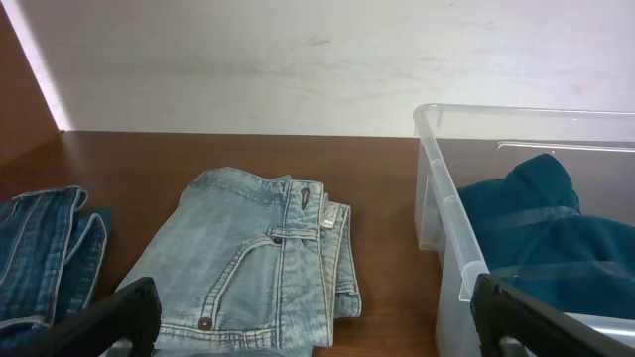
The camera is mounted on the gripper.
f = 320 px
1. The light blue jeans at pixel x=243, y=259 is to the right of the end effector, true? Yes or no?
no
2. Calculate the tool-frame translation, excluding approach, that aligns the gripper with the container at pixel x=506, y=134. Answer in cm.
20.8 to the right and 3.8 down
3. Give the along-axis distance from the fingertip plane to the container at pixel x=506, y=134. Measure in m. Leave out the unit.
0.269
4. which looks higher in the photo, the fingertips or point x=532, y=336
the fingertips
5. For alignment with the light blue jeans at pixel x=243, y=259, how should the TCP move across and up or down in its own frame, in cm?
6.9 to the left and 12.5 down
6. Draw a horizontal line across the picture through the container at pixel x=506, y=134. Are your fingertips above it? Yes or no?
no
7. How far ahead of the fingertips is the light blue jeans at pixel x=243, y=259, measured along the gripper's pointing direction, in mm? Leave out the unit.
164
